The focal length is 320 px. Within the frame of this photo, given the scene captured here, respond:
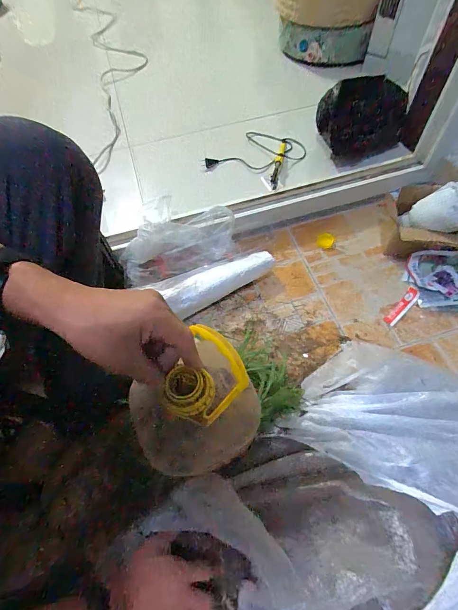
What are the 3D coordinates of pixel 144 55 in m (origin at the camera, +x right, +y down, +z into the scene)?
(-0.331, -0.981, 1.269)

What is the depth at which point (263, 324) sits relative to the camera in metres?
0.73

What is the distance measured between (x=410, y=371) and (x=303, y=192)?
0.52 meters

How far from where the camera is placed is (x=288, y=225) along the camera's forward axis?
0.85 meters

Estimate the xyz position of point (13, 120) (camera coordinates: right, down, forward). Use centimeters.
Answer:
(-22.7, -19.5, 34.1)

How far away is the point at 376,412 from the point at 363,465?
0.253ft

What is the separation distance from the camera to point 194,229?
77.6 centimetres

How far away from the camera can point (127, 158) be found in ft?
3.38

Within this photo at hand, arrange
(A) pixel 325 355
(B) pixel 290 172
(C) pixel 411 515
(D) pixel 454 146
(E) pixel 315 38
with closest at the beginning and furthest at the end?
(C) pixel 411 515 < (A) pixel 325 355 < (D) pixel 454 146 < (B) pixel 290 172 < (E) pixel 315 38

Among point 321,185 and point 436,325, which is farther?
point 321,185

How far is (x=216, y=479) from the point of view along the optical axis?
1.602ft

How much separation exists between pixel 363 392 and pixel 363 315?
0.26m

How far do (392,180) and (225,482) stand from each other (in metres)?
0.80

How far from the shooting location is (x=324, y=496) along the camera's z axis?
0.47 meters

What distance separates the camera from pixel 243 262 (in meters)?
0.76

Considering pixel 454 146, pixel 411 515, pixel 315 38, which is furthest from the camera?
pixel 315 38

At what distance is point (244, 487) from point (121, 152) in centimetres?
99.8

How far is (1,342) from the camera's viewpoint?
0.29 m

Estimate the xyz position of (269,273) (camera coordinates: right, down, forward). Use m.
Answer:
(0.098, -0.077, 0.780)

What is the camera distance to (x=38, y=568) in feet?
1.06

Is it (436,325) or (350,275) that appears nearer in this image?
(436,325)

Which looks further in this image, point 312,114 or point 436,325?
point 312,114

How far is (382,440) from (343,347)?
0.24 metres
